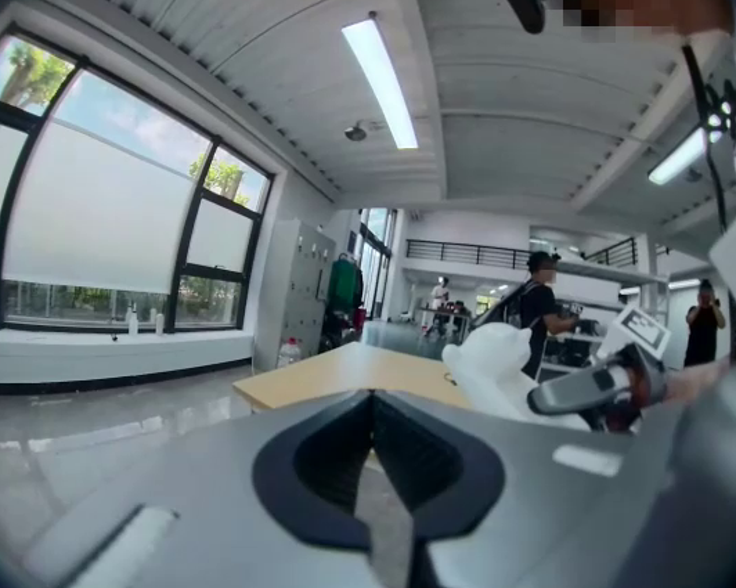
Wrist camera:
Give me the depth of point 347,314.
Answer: Roughly 3.91 m
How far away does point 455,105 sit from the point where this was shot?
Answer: Roughly 1.24 m
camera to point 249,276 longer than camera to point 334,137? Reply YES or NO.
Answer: YES
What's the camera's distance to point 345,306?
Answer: Roughly 3.70 m
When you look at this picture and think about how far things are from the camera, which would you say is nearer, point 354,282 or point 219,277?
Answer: Point 219,277
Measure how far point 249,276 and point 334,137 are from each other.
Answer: Roughly 2.00 m
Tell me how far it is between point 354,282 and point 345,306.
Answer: Roughly 0.46 m
